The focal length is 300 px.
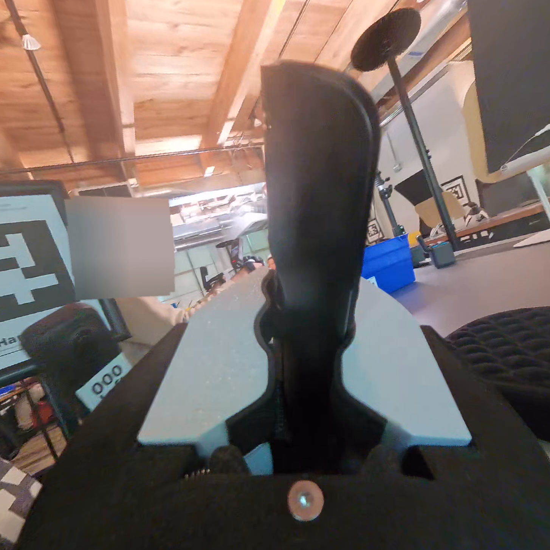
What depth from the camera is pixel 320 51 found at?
4067mm

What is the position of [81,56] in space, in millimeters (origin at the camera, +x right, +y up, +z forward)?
(-1761, 2025, 3189)

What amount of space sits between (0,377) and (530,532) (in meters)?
0.618

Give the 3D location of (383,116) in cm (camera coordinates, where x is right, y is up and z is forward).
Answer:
(174.1, 243.4, 468.2)

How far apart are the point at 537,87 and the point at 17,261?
0.955 metres

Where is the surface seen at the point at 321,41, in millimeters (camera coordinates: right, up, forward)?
(630, 2885, 3912)

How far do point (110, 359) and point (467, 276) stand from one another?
0.513 metres

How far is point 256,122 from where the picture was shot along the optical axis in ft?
16.508

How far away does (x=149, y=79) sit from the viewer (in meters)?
3.721

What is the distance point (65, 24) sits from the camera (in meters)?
2.863

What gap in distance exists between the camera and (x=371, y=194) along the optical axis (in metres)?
0.063

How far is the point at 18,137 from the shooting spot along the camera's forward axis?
3987 mm

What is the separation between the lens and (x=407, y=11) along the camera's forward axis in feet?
5.173

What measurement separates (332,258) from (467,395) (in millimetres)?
46

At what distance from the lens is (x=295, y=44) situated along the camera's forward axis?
12.548ft

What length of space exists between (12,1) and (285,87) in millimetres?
3570

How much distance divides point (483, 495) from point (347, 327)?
0.047 m

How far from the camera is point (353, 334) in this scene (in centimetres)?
8.7
